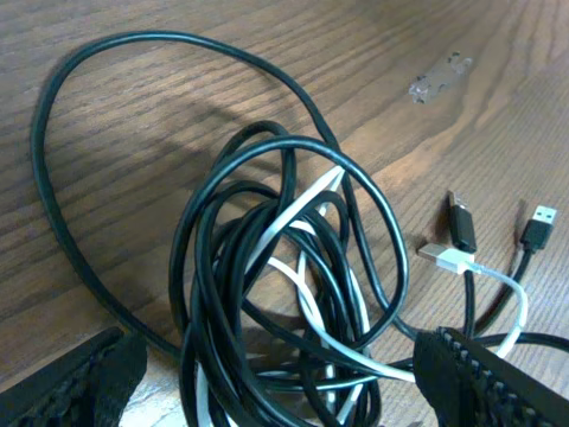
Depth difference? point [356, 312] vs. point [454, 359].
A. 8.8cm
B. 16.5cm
A

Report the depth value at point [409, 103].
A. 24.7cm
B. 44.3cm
A

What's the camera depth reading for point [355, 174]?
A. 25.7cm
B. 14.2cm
B

